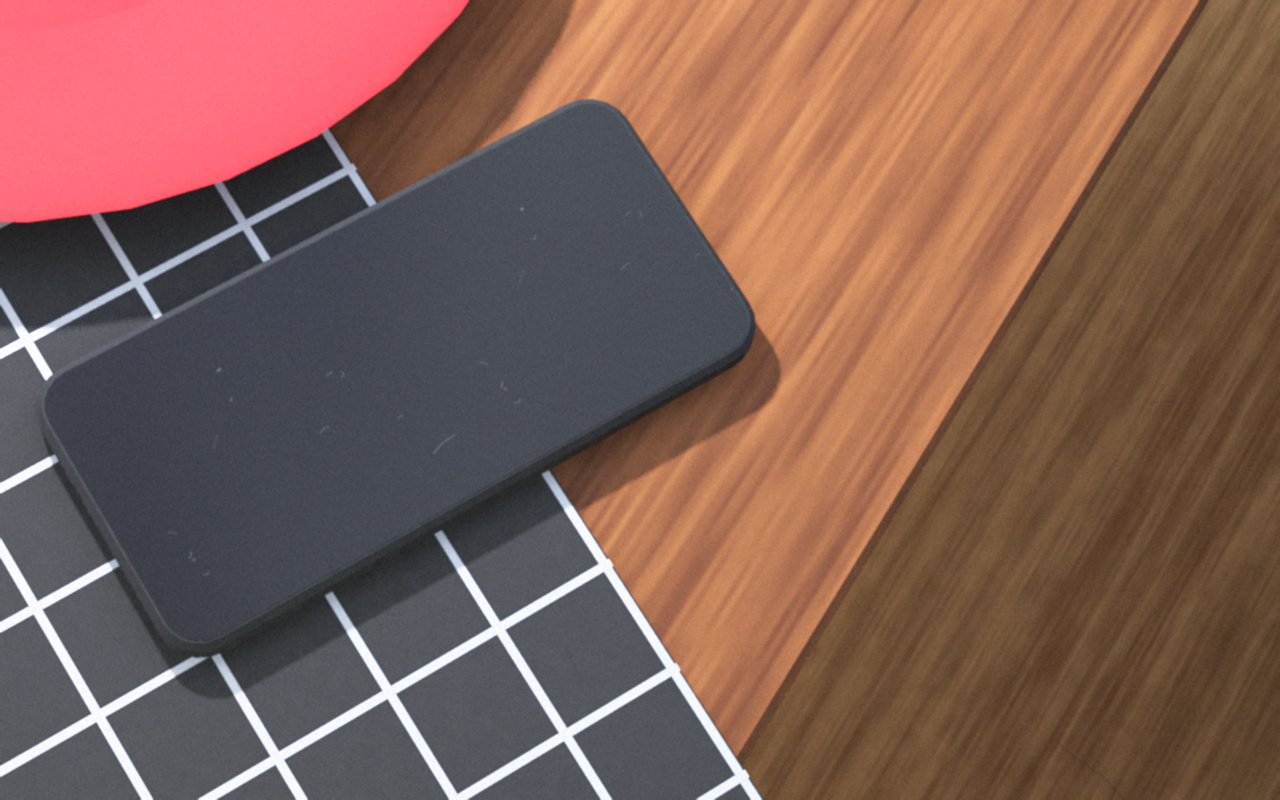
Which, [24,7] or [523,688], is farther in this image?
[24,7]

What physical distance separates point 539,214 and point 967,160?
103 millimetres

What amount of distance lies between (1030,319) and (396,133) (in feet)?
2.380

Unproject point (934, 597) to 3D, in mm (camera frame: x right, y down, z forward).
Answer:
(135, 91, 1267)

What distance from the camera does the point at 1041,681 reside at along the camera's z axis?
1.259 metres

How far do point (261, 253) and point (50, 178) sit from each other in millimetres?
49

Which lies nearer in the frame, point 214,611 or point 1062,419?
point 214,611

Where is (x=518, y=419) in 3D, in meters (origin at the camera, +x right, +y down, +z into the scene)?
(-0.027, 0.004, 0.605)

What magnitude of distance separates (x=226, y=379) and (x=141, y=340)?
0.068 ft

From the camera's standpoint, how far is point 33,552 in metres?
0.593

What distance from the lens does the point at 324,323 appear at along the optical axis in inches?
23.94

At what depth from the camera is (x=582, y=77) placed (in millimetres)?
645

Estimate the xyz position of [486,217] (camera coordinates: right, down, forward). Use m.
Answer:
(-0.034, -0.041, 0.620)

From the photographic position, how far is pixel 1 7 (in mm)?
631

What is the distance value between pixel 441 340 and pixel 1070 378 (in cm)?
74.4

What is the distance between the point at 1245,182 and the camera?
1.354 metres

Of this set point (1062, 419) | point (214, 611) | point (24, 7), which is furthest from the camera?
point (1062, 419)

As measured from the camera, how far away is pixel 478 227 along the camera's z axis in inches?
24.38

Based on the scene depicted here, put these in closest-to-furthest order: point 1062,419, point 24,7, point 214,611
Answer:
point 214,611 < point 24,7 < point 1062,419

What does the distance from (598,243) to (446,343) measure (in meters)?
0.042

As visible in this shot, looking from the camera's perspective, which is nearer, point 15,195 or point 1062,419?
point 15,195

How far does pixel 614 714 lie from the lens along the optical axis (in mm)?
593

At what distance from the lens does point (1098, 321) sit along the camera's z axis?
1322 mm
